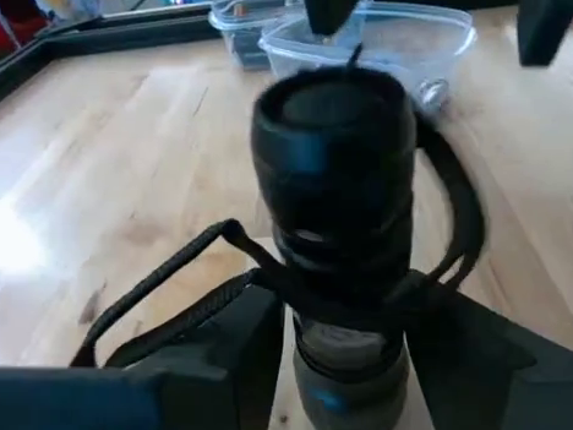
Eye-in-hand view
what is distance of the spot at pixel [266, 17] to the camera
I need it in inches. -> 14.2 inches
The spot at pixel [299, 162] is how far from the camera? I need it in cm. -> 6.5 centimetres
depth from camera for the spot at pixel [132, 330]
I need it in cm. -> 17.8 centimetres
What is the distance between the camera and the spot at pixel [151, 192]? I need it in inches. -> 10.0 inches
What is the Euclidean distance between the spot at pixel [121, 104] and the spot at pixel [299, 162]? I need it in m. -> 0.340 metres
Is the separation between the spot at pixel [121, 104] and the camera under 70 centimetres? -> Yes
